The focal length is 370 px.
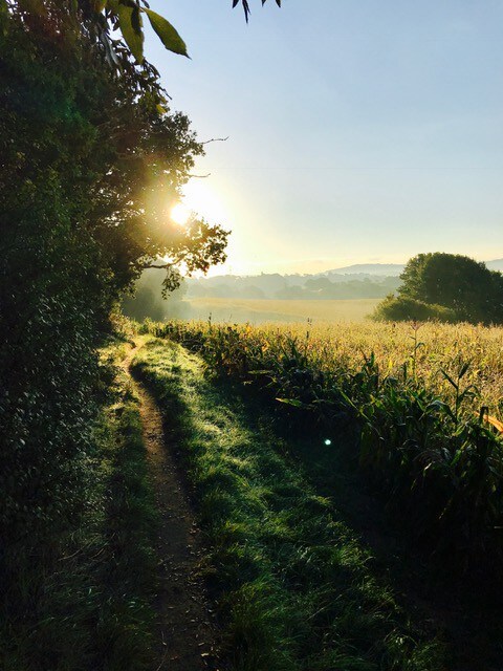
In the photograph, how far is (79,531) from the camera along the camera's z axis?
4398 mm

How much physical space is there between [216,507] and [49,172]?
530cm

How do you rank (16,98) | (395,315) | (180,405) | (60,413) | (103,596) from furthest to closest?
1. (395,315)
2. (180,405)
3. (16,98)
4. (60,413)
5. (103,596)

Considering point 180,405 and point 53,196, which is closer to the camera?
point 53,196

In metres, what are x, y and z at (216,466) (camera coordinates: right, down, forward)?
(-0.62, 2.30, 6.51)

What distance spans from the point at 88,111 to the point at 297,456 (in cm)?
874

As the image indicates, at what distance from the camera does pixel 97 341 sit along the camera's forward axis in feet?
20.9

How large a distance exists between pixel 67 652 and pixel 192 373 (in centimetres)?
1048

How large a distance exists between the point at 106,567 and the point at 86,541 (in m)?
0.45

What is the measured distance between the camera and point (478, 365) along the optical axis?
9.83m

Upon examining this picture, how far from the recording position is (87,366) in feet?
16.2

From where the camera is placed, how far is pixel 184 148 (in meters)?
14.9

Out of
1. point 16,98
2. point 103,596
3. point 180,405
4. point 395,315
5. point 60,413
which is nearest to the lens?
point 103,596

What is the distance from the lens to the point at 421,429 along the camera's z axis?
17.7ft

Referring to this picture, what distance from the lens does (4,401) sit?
3.44 m

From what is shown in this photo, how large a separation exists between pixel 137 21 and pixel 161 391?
10.1 metres

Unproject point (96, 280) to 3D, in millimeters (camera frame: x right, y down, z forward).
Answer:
(-2837, -1010, 6781)

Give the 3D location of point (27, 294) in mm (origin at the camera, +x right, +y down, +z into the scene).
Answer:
(-2434, -450, 4020)

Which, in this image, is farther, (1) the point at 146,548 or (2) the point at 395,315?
(2) the point at 395,315

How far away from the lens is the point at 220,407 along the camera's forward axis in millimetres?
9883

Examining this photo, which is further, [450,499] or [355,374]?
[355,374]

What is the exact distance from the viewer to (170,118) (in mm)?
14312

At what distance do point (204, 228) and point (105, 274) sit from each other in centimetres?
665
